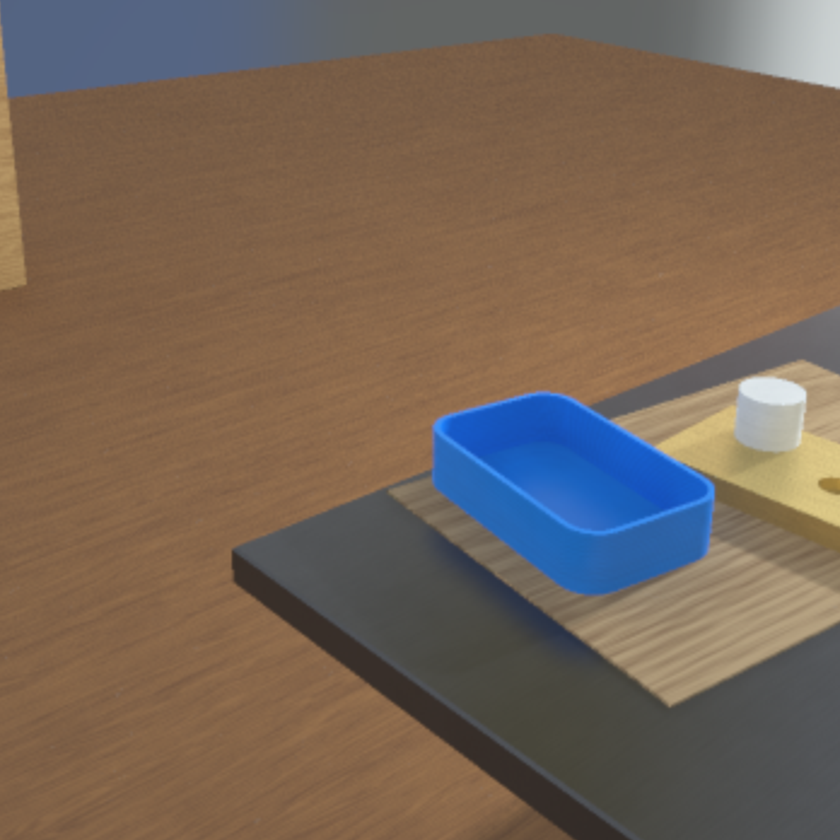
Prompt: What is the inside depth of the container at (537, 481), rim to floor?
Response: 38 millimeters

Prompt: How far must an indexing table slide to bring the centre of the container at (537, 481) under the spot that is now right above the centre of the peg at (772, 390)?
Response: 173 millimeters

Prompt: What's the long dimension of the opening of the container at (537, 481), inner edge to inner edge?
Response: 176 millimeters

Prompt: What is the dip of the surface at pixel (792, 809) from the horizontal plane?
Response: 0 deg

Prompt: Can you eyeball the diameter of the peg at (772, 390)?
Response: 47 millimeters

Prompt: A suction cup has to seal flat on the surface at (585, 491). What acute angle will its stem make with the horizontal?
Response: 90 deg

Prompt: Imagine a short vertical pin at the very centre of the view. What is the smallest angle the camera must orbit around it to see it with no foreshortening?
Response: 26 deg

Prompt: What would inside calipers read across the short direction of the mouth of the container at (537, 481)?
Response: 107 millimeters

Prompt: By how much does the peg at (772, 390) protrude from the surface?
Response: 37 millimeters

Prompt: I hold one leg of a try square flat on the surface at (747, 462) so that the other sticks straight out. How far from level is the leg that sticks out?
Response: 90 deg

